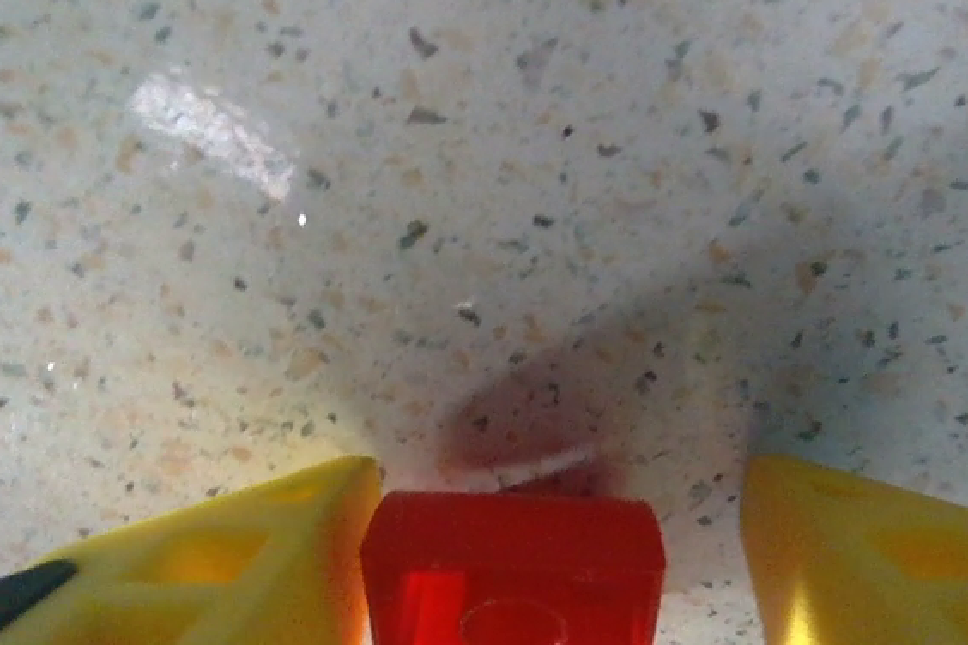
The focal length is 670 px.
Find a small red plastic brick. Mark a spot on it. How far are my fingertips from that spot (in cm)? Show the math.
Where the fingertips would meet: at (560, 489), depth ≈ 9.3 cm
Small red plastic brick: at (465, 568), depth ≈ 7.1 cm
Ahead = object depth - fingertip depth = 7.1 - 9.3 = -2.2 cm
Right of the fingertips ≈ -1.0 cm
Down from the fingertips ≈ 0.0 cm
Straight-line distance = sqrt(ahead^2 + right^2 + down^2) = sqrt((-2.2)^2 + (-1.0)^2 + 0.0^2) = 2.4 cm
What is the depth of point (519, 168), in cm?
7.5
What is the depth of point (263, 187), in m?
0.08
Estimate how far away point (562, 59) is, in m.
0.07
